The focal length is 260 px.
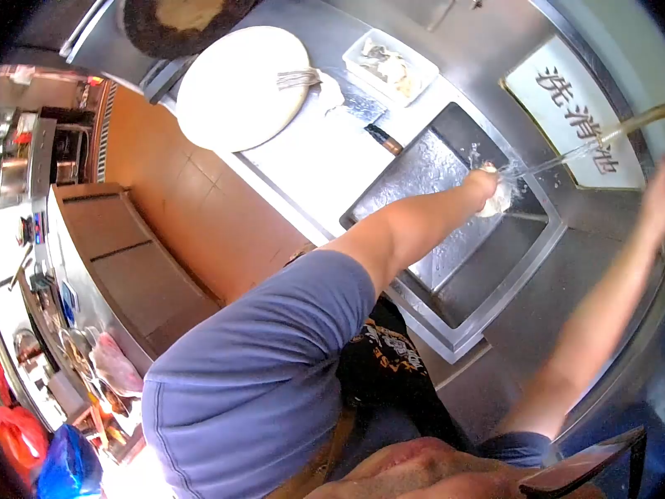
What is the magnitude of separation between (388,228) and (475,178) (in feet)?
0.826

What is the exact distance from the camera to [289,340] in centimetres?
16.6

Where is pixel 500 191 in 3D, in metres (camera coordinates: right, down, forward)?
(0.382, -0.135, 0.480)

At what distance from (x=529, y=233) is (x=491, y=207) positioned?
0.312 meters

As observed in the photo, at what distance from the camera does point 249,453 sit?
0.109 metres

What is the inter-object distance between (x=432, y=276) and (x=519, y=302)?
14.27 inches

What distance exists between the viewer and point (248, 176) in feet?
1.994

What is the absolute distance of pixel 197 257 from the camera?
1.565 metres

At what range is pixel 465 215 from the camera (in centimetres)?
39.0

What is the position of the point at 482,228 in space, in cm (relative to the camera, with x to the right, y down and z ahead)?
(54.8, -8.1, 81.4)

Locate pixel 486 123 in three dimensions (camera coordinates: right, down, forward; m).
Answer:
(0.399, -0.334, 0.517)

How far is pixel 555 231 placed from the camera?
525mm

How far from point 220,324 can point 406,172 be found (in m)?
0.814

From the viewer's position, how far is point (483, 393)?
54.1cm

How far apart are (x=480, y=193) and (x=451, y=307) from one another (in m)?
0.450

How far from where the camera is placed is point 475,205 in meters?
0.406

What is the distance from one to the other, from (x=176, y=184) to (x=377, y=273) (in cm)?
158.1

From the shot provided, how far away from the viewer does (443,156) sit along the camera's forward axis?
2.620 feet
